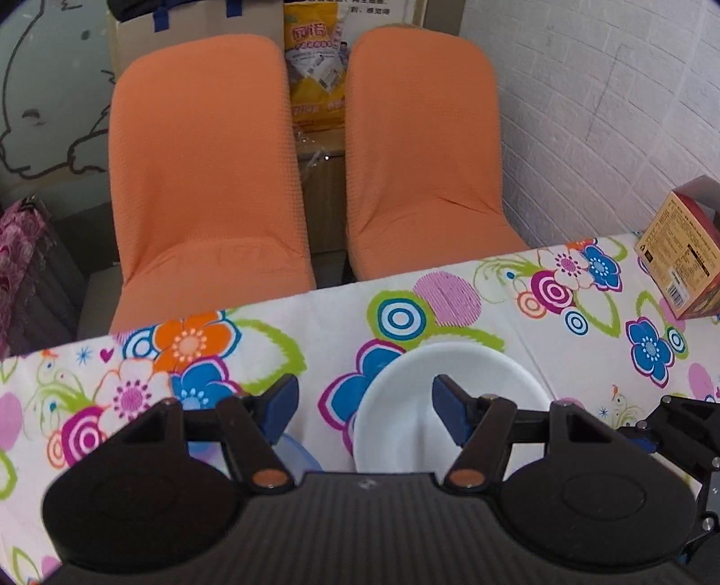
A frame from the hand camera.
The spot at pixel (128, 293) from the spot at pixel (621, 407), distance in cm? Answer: That's roughly 74.7 centimeters.
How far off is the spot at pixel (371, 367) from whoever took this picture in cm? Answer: Maybe 22.4 centimeters.
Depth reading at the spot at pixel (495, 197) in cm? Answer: 74.7 centimeters from the camera.
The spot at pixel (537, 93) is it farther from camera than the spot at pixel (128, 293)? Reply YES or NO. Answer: YES
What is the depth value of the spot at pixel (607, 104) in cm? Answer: 47.9 centimeters or so.
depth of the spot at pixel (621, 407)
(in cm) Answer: Roughly 21.6 centimeters from the viewpoint.
